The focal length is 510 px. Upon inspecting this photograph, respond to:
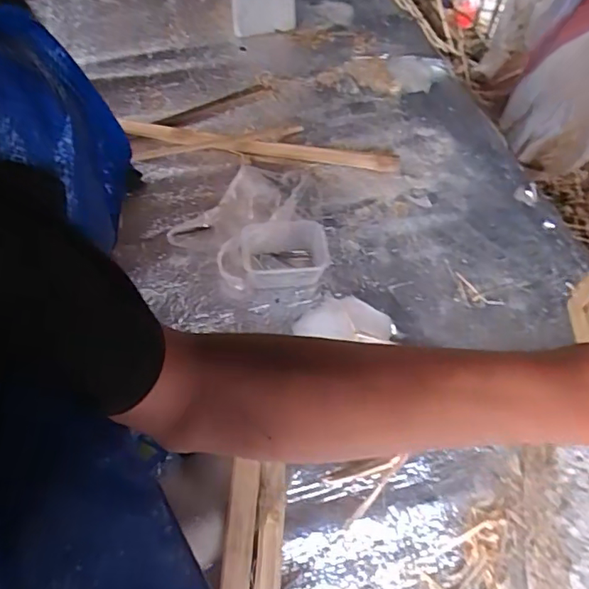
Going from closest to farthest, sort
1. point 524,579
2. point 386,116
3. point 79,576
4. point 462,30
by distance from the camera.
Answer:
point 79,576, point 524,579, point 386,116, point 462,30

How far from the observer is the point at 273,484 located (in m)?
0.476

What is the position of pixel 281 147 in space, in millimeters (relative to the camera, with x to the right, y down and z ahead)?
(-21, -223, 756)

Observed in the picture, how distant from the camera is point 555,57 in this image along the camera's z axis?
47.73 inches

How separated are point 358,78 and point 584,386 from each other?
75.7 cm

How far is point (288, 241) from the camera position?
2.166ft

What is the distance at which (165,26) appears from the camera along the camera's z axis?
909mm

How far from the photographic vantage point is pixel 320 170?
750 millimetres

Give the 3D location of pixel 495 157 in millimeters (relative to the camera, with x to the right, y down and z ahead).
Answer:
(298, -205, 759)

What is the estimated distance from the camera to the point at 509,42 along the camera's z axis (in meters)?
1.375

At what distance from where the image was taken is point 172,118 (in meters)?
0.797

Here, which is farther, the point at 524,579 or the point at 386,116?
the point at 386,116

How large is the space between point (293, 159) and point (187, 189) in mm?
163

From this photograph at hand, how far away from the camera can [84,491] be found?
0.713 feet

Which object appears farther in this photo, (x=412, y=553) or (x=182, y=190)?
(x=182, y=190)

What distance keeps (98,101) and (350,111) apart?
55.9 centimetres

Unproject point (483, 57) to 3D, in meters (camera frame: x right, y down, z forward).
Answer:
(0.566, -0.713, 1.510)

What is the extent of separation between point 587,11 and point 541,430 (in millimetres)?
1241

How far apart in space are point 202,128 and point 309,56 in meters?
0.247

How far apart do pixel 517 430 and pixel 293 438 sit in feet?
0.378

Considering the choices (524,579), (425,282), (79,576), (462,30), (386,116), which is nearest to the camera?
(79,576)

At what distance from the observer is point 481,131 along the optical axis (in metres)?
0.765

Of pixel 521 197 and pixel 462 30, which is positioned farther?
pixel 462 30
